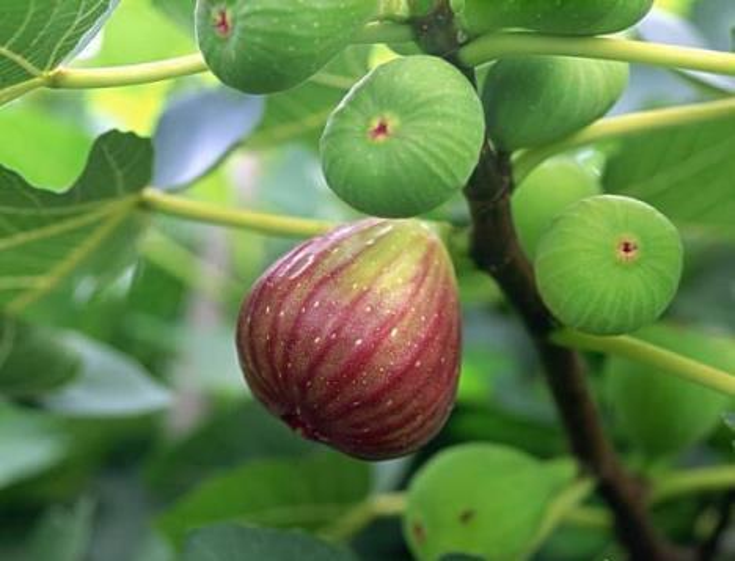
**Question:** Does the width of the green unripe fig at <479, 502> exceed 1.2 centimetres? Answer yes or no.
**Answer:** yes

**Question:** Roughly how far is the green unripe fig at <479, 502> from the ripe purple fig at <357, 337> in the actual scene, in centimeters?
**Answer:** about 10.2 centimetres

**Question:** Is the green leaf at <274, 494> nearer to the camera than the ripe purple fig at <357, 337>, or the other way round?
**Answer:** the ripe purple fig

